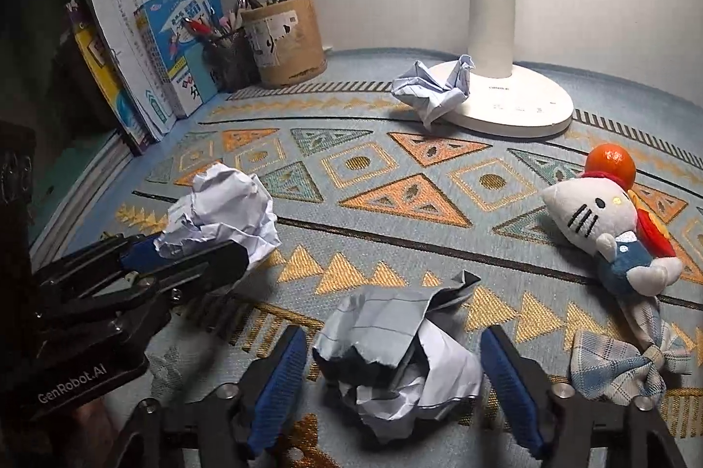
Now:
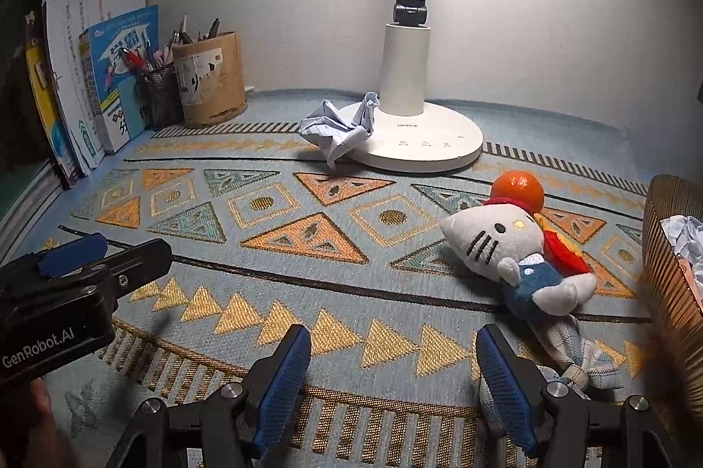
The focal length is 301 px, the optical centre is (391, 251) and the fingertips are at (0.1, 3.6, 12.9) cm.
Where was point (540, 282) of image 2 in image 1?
[633, 260]
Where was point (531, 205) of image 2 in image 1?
[625, 181]
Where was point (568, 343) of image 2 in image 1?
[651, 323]
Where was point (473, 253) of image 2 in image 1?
[573, 225]
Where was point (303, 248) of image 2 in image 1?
[406, 209]
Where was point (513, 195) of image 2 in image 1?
[608, 169]
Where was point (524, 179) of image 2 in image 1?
[619, 154]
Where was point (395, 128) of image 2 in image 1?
[487, 91]
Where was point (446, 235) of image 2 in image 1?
[548, 204]
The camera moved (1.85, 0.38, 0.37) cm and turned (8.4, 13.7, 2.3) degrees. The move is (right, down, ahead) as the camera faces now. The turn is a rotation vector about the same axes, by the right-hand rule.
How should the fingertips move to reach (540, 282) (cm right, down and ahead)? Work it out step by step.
Match in image 1: (633, 260)
Lens distortion: too large to triangulate
Estimated depth ≈ 13.5 cm
Right of the camera ≈ 7.3 cm
Down from the camera ≈ 1.5 cm
Offset = (right, down, depth) - fingertips = (7.3, 1.5, 13.5) - (0.1, 3.6, 12.9) = (7.2, -2.1, 0.6) cm
Between the fingers? no
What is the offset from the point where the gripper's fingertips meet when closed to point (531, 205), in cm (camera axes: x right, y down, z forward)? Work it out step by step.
Match in image 1: (625, 181)
Lens distortion: too large to triangulate
Estimated depth ≈ 18.3 cm
Right of the camera ≈ 9.3 cm
Down from the camera ≈ -3.1 cm
Offset = (right, down, depth) - fingertips = (9.3, -3.1, 18.3) - (0.1, 3.6, 12.9) = (9.2, -6.7, 5.4) cm
Between the fingers? no
